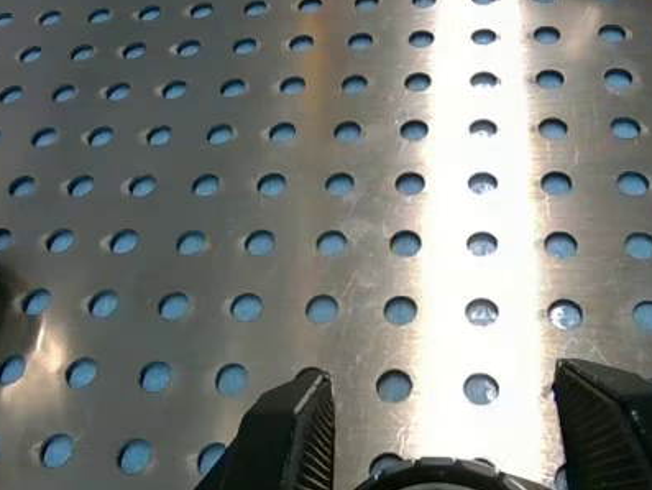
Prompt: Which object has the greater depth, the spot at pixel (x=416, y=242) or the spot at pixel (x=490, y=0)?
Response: spot at pixel (x=490, y=0)

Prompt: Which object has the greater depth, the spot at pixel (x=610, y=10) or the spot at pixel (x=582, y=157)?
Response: spot at pixel (x=610, y=10)

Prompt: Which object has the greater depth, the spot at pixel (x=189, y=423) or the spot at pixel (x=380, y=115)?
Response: spot at pixel (x=380, y=115)

